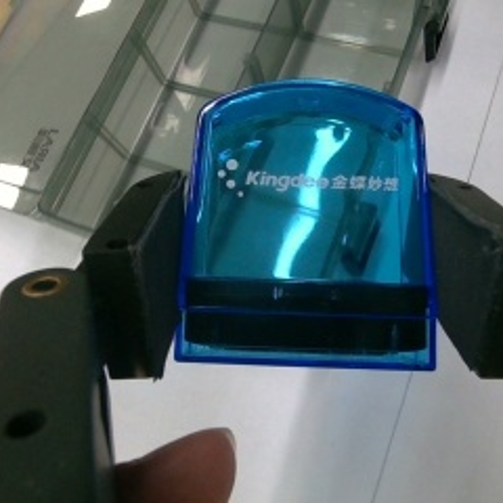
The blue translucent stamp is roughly 5.1 cm across.
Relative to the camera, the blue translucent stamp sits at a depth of 9.2 cm.
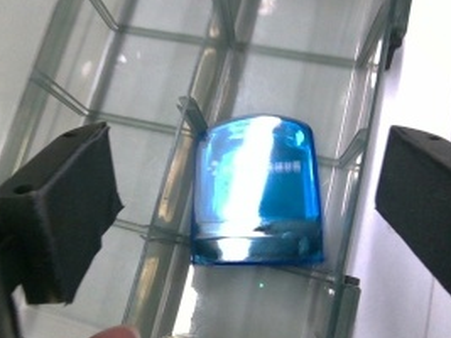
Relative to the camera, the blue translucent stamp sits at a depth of 14.8 cm.
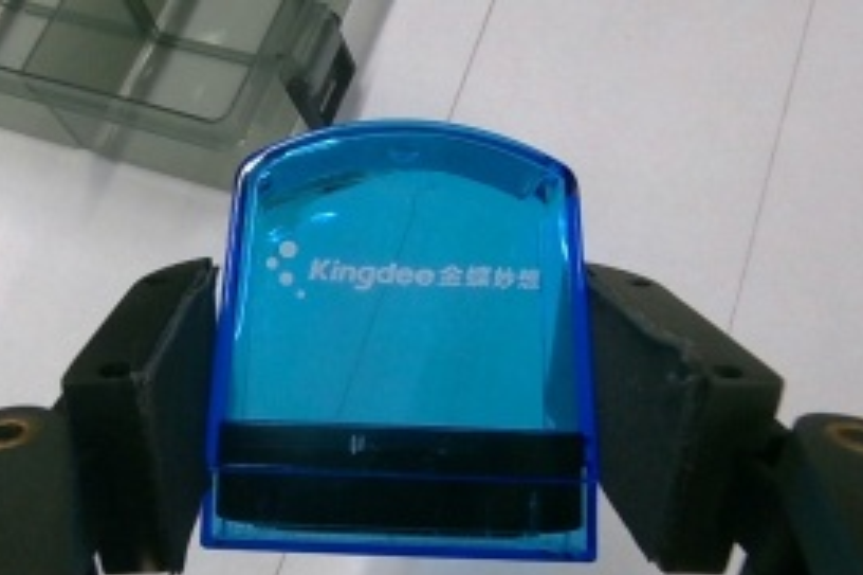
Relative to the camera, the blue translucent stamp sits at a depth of 9.3 cm.
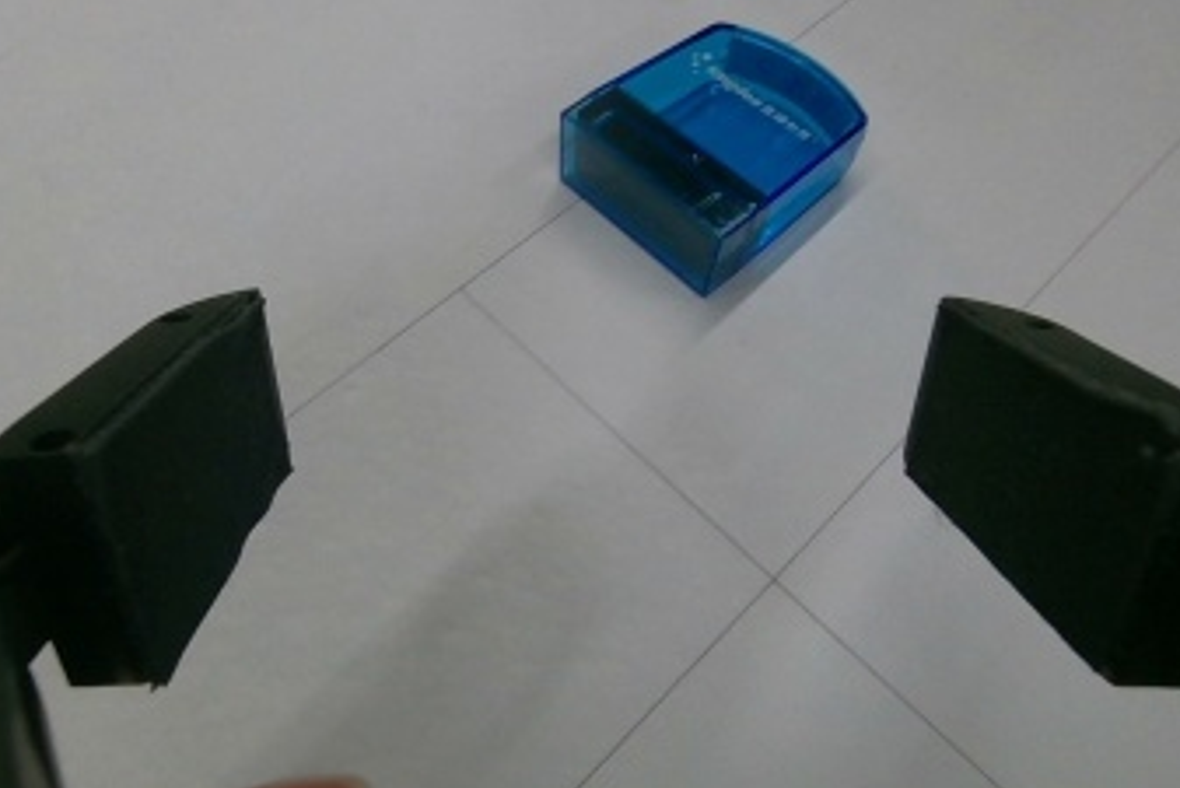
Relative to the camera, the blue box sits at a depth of 17.4 cm.
